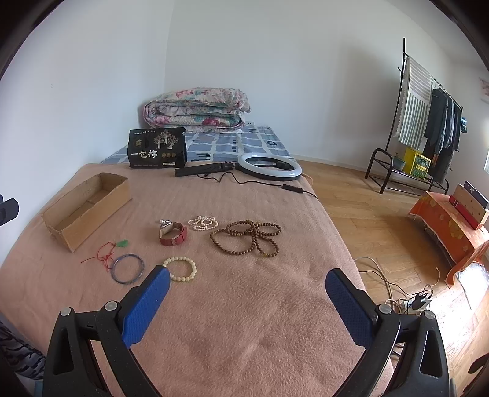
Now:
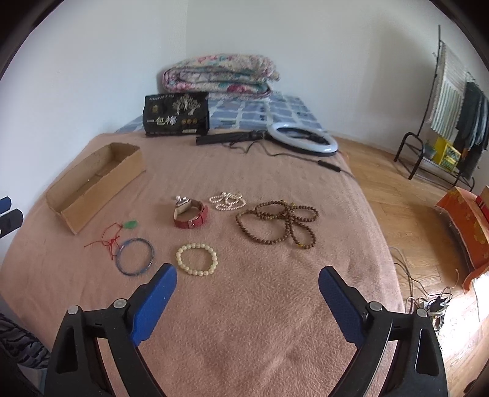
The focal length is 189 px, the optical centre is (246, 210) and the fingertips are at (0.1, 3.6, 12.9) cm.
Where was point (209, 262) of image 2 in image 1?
[190, 270]
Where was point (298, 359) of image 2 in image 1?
[270, 345]
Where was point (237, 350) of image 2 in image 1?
[216, 338]
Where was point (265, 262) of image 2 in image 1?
[235, 269]
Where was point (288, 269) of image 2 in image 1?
[254, 273]
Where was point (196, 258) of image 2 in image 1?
[179, 267]
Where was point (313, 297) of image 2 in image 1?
[277, 294]
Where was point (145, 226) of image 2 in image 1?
[135, 244]
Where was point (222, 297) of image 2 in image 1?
[201, 297]
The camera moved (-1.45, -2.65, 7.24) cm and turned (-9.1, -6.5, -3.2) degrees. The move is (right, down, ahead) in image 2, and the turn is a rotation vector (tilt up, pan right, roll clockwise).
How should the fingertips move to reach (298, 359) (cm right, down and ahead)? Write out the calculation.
In image 1: (270, 345)
Lens distortion: too large to triangulate
Depth ≈ 18.0 cm
Right of the camera ≈ 6.8 cm
Down from the camera ≈ 19.3 cm
From the fingertips = (right, down, depth) - fingertips = (6.8, 19.3, 18.0) - (0.1, 3.6, 12.9) = (6.7, 15.7, 5.1) cm
Between the fingers? no
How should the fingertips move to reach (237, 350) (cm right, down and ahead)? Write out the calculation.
In image 1: (216, 338)
Lens distortion: too large to triangulate
Depth ≈ 18.9 cm
Right of the camera ≈ -1.1 cm
Down from the camera ≈ 17.6 cm
From the fingertips = (right, down, depth) - fingertips = (-1.1, 17.6, 18.9) - (0.1, 3.6, 12.9) = (-1.2, 14.0, 6.0) cm
Between the fingers? no
